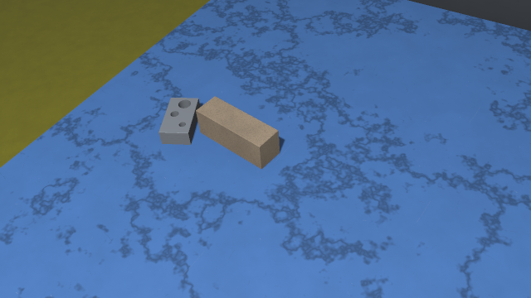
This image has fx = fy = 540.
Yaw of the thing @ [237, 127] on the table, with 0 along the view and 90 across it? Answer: 46°
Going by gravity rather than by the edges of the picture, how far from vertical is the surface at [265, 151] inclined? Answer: 0°
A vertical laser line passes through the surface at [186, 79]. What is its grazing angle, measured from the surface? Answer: 90°
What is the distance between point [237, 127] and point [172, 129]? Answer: 4.2 in
